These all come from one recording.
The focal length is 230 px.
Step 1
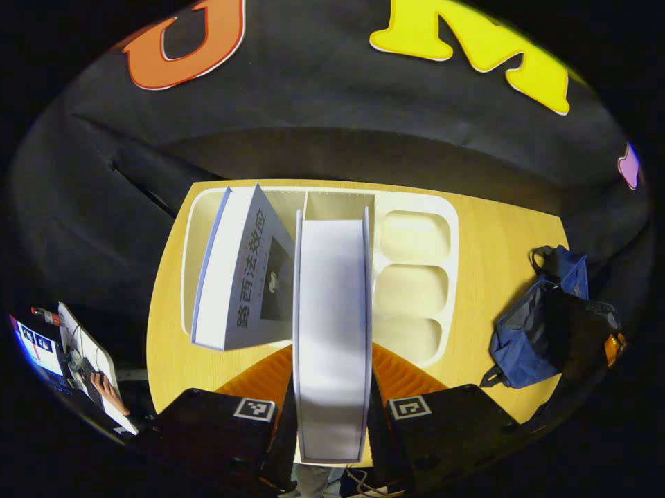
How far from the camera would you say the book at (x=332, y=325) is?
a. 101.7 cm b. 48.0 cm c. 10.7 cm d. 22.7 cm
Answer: c. 10.7 cm
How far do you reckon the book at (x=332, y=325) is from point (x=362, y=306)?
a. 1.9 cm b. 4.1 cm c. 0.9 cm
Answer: a. 1.9 cm
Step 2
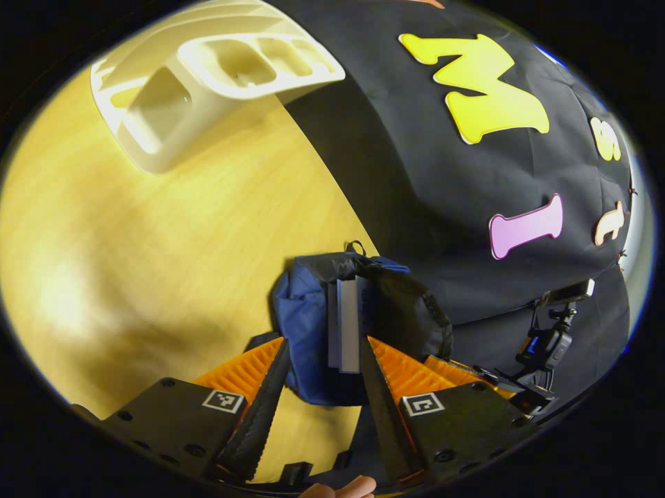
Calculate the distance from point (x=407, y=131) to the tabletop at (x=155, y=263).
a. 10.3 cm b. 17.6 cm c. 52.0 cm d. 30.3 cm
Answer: c. 52.0 cm
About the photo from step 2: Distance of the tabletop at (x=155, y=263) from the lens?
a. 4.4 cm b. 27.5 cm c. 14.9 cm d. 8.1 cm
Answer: c. 14.9 cm
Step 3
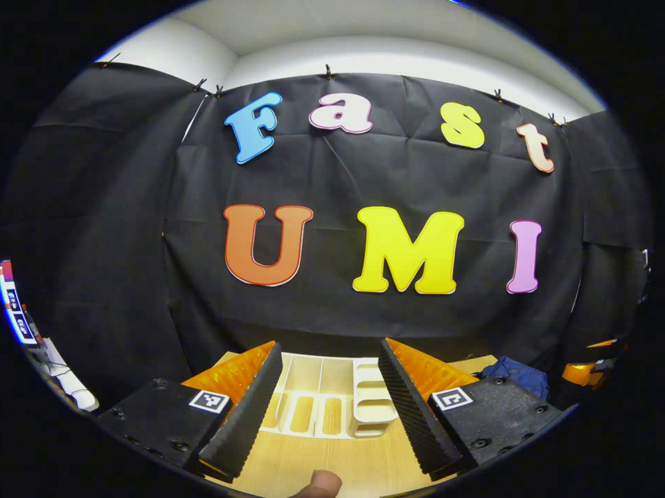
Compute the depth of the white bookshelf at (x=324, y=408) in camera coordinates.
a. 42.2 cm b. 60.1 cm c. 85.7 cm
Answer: a. 42.2 cm
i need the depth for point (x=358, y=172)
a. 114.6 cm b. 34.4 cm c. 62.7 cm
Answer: c. 62.7 cm
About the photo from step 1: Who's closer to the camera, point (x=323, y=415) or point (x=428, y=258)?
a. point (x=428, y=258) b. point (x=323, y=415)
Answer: b. point (x=323, y=415)
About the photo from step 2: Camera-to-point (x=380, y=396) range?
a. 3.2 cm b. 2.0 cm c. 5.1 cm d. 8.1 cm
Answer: d. 8.1 cm
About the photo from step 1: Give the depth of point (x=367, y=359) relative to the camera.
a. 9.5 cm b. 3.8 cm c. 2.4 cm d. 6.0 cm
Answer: a. 9.5 cm
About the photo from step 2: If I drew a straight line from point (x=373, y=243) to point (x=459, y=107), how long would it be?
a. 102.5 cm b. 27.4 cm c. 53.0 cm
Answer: c. 53.0 cm
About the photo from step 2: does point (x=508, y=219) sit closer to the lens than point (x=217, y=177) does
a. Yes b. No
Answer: b. No
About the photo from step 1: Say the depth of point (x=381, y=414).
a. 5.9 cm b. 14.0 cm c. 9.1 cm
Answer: a. 5.9 cm
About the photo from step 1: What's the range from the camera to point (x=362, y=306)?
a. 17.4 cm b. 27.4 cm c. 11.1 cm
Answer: c. 11.1 cm
